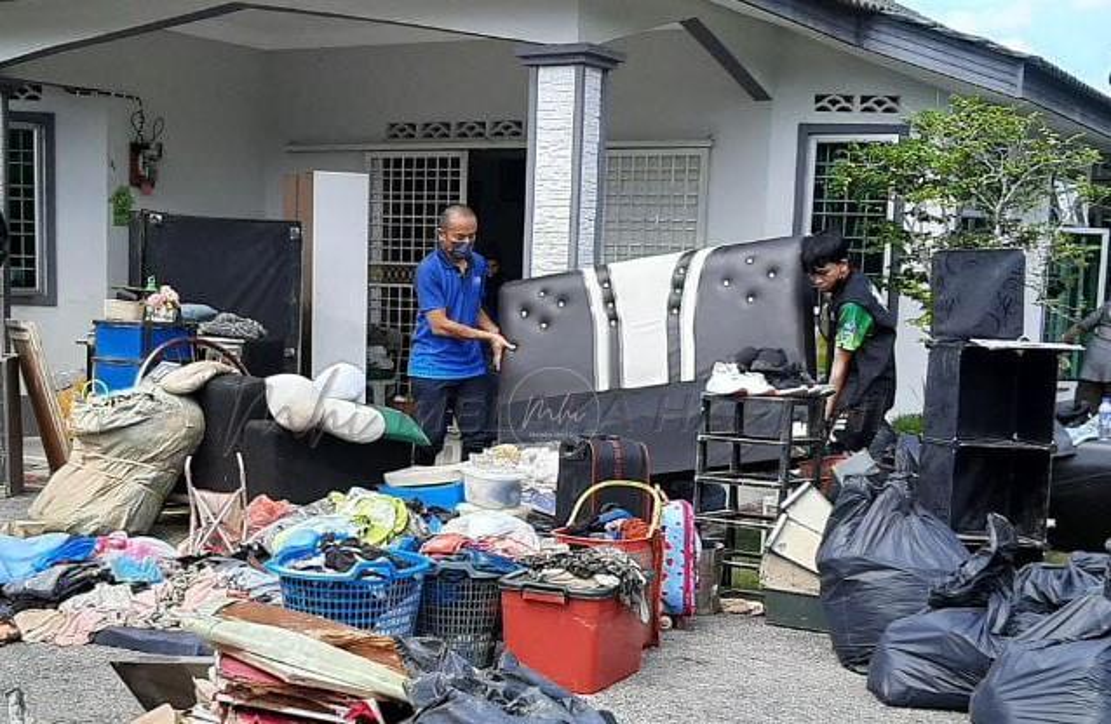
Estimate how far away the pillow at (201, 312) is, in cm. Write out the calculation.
Opposite edges: (179, 311), (218, 313)
Real size parallel to the image plane ≈ 27.3 cm
Apparent size = sqrt((218 - 179)^2 + (313 - 311)^2) = 39 px
Focal length ≈ 1310 px
Distance from the camera = focal length * real size / apparent size = 1310 * 27.3 / 39 = 917.0 cm
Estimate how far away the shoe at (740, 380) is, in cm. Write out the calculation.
Opposite edges: (705, 386), (775, 388)
Real size parallel to the image plane ≈ 32.7 cm
Apparent size = sqrt((775 - 705)^2 + (388 - 386)^2) = 70 px
Distance from the camera = focal length * real size / apparent size = 1310 * 32.7 / 70 = 612.0 cm
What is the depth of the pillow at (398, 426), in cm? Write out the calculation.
Opposite edges: (374, 407), (429, 445)
Real size parallel to the image plane ≈ 35.1 cm
Apparent size = sqrt((429 - 374)^2 + (445 - 407)^2) = 67 px
Distance from the camera = focal length * real size / apparent size = 1310 * 35.1 / 67 = 686.3 cm
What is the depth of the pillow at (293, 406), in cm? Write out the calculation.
Opposite edges: (293, 374), (293, 432)
Real size parallel to the image plane ≈ 28.7 cm
Apparent size = 432 - 374 = 58 px
Distance from the camera = focal length * real size / apparent size = 1310 * 28.7 / 58 = 648.2 cm
